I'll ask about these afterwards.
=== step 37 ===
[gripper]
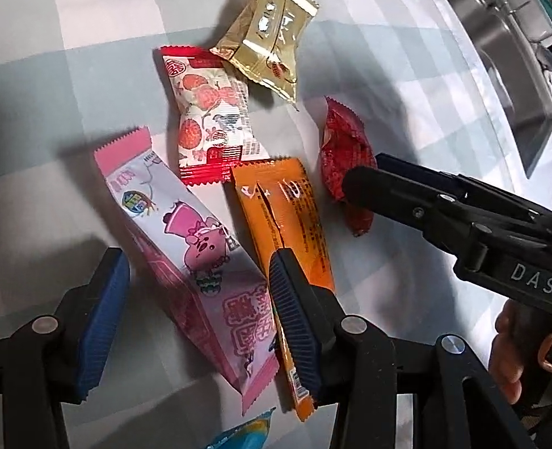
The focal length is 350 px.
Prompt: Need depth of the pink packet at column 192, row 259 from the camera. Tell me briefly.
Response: Somewhere near 12.0 cm.

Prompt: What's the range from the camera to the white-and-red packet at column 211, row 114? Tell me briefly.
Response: 14.4 cm, roughly.

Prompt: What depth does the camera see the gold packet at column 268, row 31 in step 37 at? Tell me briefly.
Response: About 15.9 cm.

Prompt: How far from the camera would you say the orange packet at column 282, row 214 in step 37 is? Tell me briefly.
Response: Roughly 16.2 cm from the viewpoint.

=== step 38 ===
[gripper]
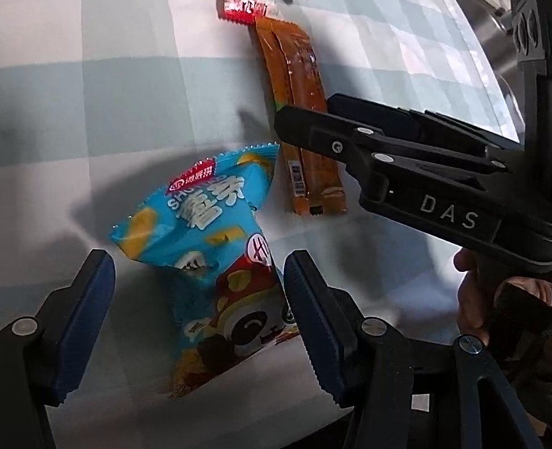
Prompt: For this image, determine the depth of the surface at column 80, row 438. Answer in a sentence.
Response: I'd say 12.1 cm.

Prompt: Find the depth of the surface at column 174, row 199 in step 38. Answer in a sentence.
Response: The depth is 12.4 cm.

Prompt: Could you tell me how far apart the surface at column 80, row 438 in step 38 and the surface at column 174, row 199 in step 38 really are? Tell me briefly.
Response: Straight line: 11.8 cm.

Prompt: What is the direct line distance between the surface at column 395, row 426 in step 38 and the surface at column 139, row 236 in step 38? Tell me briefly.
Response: roughly 10.0 cm

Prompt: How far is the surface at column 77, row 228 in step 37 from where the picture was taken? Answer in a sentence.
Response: It's 12.3 cm away.

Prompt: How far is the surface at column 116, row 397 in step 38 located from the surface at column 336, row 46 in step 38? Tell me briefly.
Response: About 26.4 cm.

